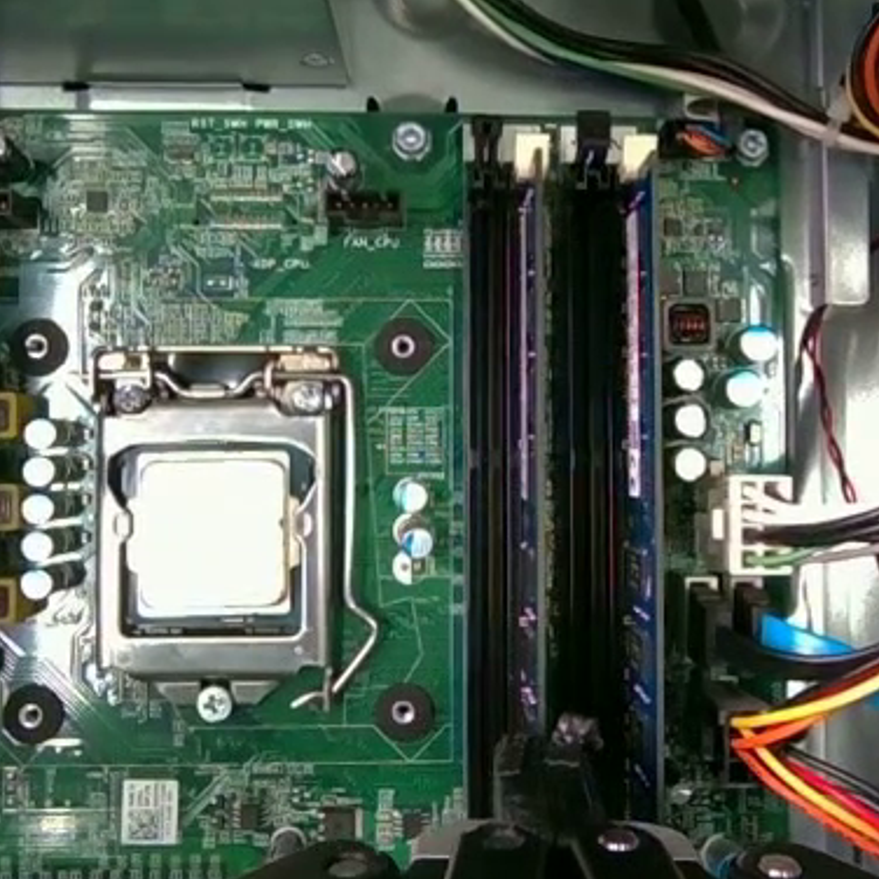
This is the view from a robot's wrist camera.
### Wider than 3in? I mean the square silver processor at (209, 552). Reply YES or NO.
NO

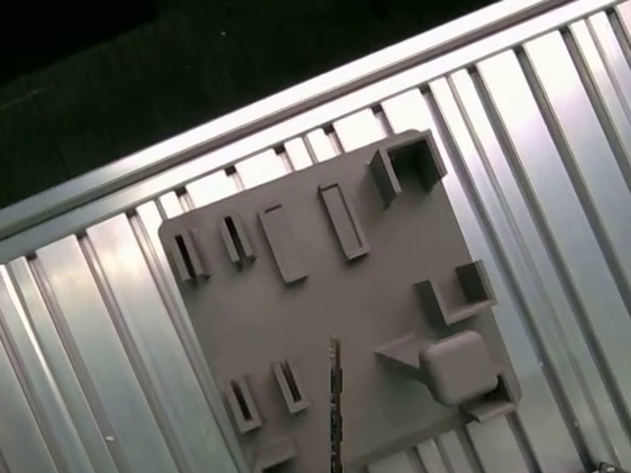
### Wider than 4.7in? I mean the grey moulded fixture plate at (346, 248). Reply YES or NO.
YES

